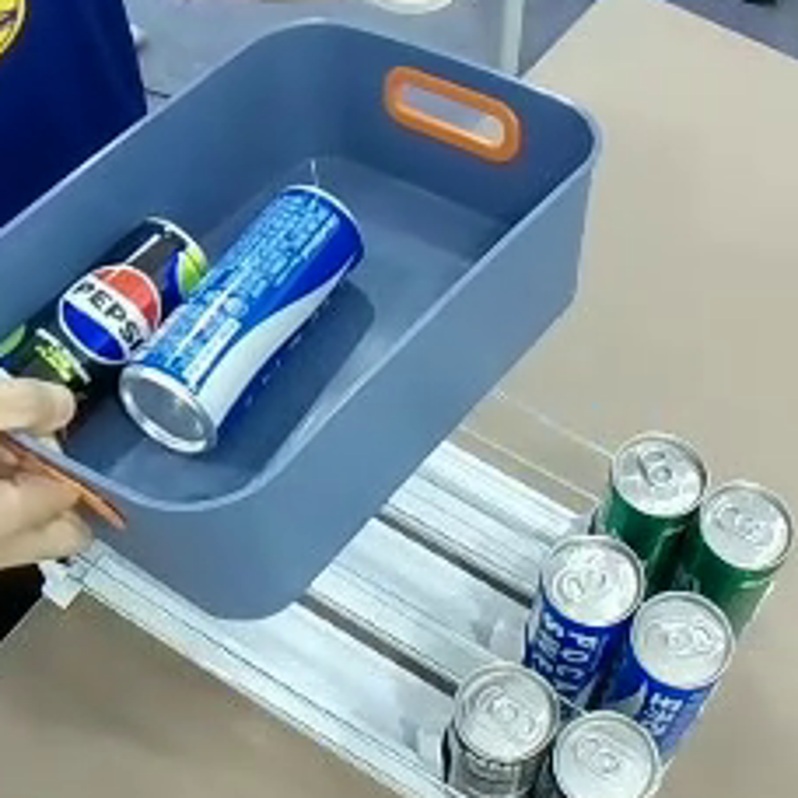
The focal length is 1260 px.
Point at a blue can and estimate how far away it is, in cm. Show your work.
Position in the image: (239, 309)
Edge pixels: (147, 434), (335, 199)
Span in the image = sqrt((335 - 147)^2 + (434 - 199)^2) = 301 px
Actual span ≈ 13.7 cm
Distance from the camera = focal length * actual span / span in the image = 1260 * 13.7 / 301 = 57.3 cm
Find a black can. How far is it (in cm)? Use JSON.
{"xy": [106, 309], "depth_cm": 53.9}
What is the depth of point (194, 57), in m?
2.260
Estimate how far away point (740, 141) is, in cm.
94.0
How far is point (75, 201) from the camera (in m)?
0.542
